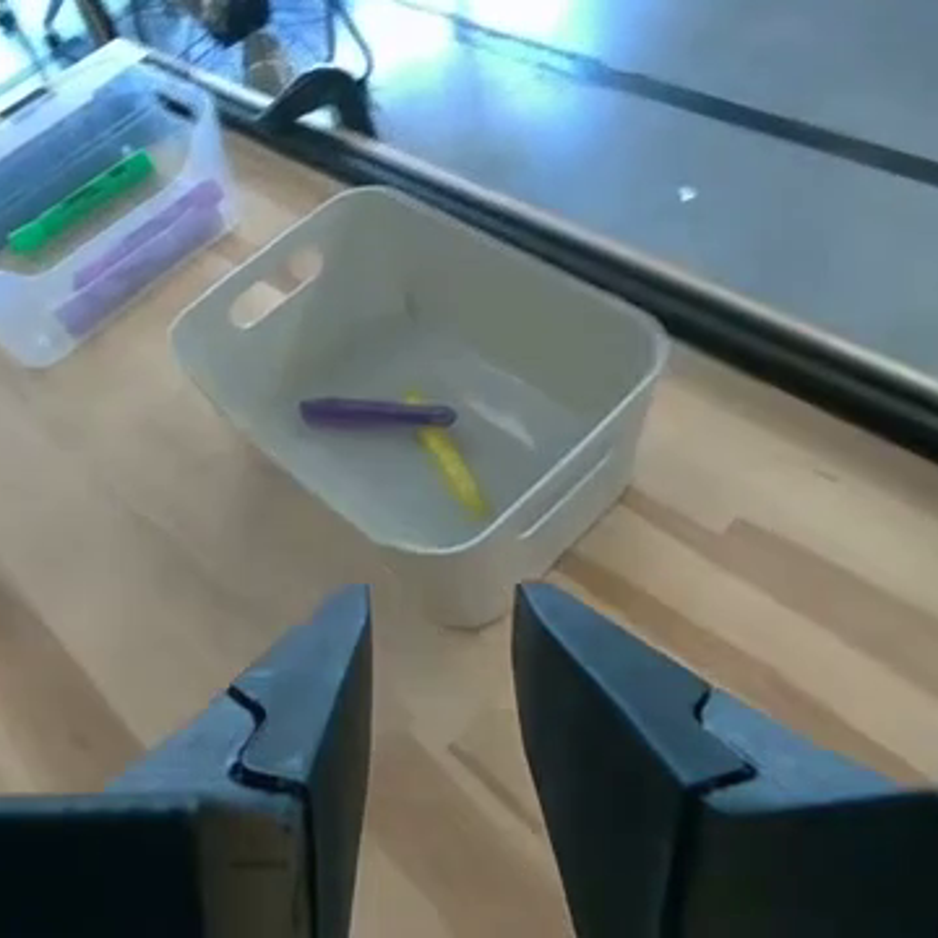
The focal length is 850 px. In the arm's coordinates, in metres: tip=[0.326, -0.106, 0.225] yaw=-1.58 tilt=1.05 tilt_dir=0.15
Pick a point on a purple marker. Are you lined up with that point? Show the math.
Purple marker: pixel (366, 412)
Where the gripper would land, going straight down: below the image
Offset right in the image ≈ -0.073 m
Offset up in the image ≈ 0.236 m
Image right, in the arm's axes = (cos(yaw), sin(yaw)) = (cos(-1.58), sin(-1.58)) = (-0.009, -1.000)
Image up, in the arm's axes = (-sin(yaw), cos(yaw)) = (1.000, -0.009)
Move = offset right × image right + offset up × image up = -0.073 × (-0.009, -1.000) + 0.236 × (1.000, -0.009) = (0.237, 0.071) m
Target = tip + move = (0.326, -0.106) + (0.237, 0.071) = (0.563, -0.035) m
Length of the move = √(0.237² + 0.071²) = 0.247 m
Lined up (within 0.02 m)? 0.247 ≥ 0.02, so no
